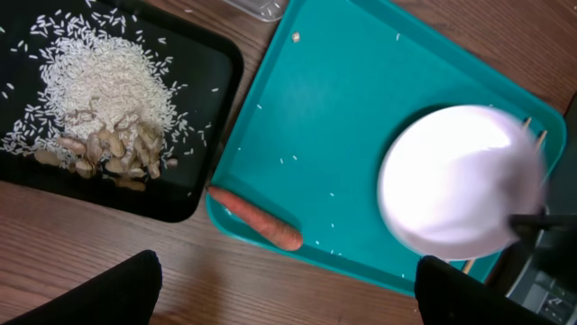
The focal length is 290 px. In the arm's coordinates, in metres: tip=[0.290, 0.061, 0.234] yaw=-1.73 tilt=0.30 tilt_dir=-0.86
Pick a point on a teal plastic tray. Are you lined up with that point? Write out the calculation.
Teal plastic tray: at (371, 71)
Going straight down, the gripper lands at: (246, 145)
Gap right in the picture ~ 0.140 m
Gap up in the picture ~ 0.082 m
Picture right, in the arm's axes = (cos(yaw), sin(yaw)) = (cos(-1.73), sin(-1.73)) = (-0.159, -0.987)
Picture up, in the arm's axes = (-sin(yaw), cos(yaw)) = (0.987, -0.159)
Move = gap right * picture right + gap up * picture up = 0.140 * (-0.159, -0.987) + 0.082 * (0.987, -0.159) = (0.059, -0.151) m
Goal = tip + move = (0.290, 0.061) + (0.059, -0.151) = (0.349, -0.090) m
Length of the move = sqrt(0.059**2 + (-0.151)**2) = 0.162 m
Lined up (within 0.02 m)? 0.162 >= 0.02, so no
